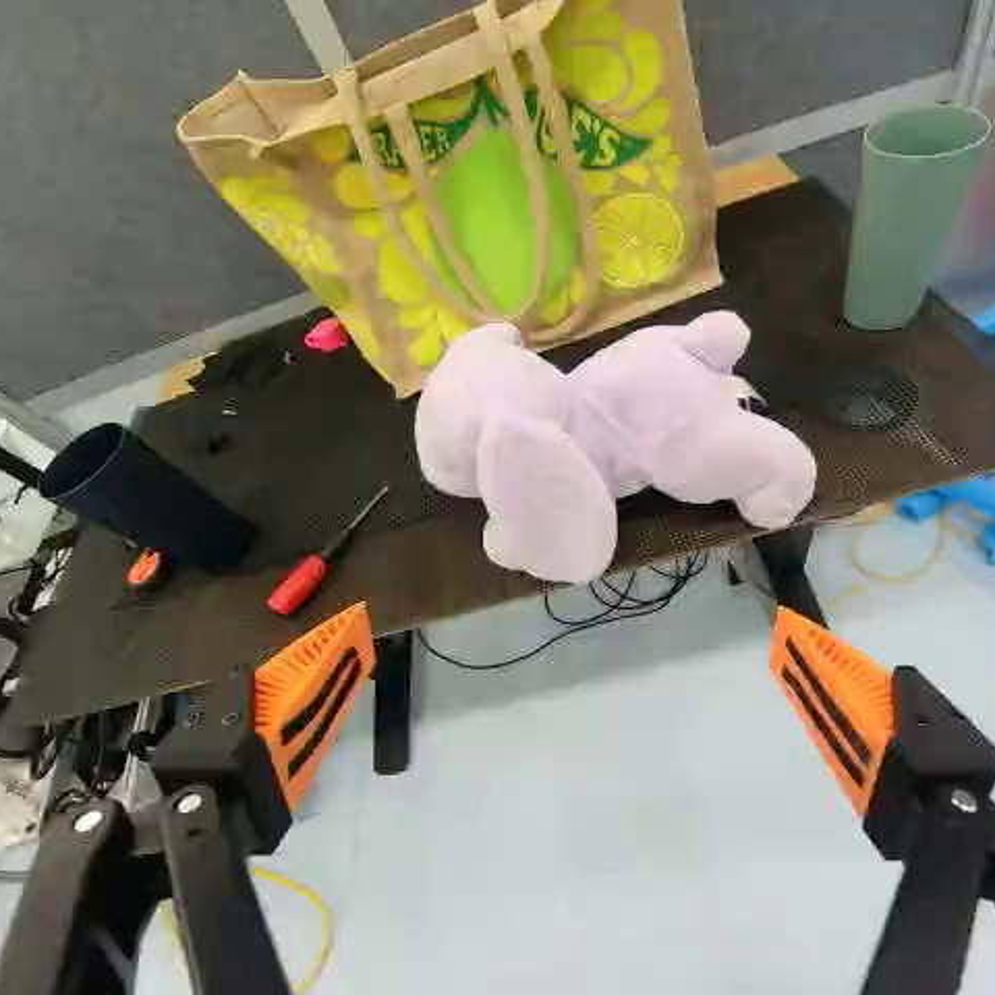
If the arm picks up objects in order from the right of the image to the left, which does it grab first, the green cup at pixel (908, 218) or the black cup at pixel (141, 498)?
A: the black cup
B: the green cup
B
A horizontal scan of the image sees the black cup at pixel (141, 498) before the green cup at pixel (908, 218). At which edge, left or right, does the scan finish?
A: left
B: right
B
